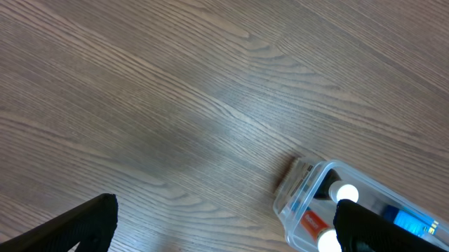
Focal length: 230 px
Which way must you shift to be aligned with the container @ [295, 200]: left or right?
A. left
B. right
B
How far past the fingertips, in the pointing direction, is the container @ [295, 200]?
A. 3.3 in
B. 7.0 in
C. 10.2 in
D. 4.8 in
B
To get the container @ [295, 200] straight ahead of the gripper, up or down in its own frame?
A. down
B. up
A
